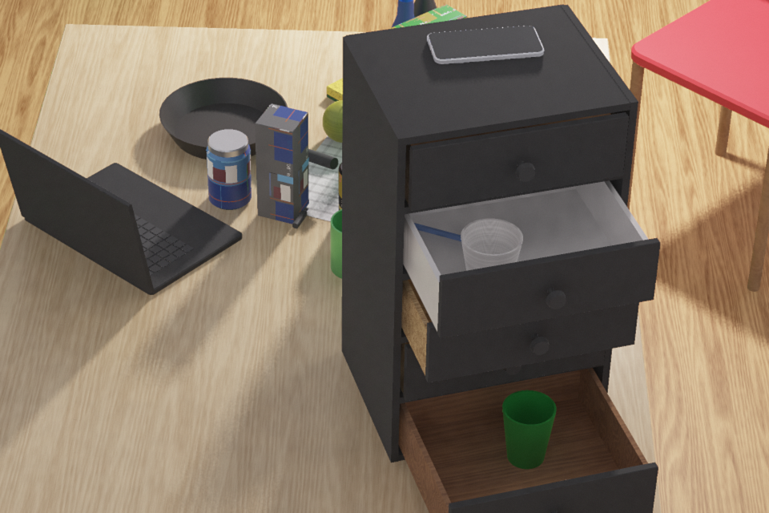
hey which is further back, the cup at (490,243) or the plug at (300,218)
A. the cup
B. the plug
B.

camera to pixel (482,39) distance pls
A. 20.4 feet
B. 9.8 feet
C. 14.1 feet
B.

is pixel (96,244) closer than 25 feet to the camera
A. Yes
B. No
A.

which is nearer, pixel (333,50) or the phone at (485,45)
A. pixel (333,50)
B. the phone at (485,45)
B.

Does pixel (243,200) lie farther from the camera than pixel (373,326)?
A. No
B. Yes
B.

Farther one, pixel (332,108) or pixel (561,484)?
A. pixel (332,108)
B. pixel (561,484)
A.

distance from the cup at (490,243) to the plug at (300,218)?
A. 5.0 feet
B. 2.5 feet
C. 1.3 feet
B.

